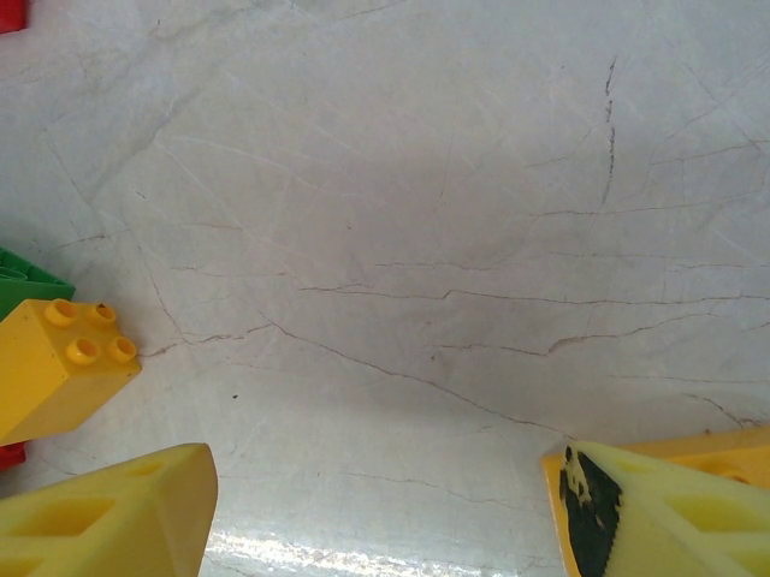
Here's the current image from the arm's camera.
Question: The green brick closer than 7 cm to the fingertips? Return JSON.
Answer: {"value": false}

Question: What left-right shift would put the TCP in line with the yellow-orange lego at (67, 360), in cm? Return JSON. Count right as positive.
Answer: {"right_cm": -10.0}

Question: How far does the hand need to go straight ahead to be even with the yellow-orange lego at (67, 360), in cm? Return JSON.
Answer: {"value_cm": 5.5}

